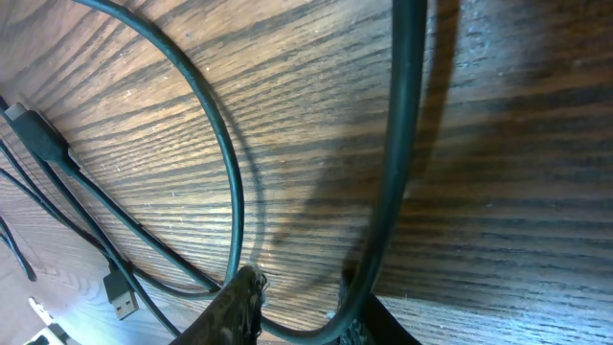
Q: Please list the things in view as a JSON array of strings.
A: ["dark cables", "cable connectors", "wood-grain surface", "black gripper fingers"]
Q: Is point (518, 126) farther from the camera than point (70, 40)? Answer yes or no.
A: no
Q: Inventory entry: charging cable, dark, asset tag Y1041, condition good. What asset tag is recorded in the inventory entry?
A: Y1041
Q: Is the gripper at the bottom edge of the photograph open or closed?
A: It is open.
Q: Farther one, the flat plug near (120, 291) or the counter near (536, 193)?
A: flat plug
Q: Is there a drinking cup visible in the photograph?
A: No, there is no drinking cup visible.
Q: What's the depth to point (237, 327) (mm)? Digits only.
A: 63
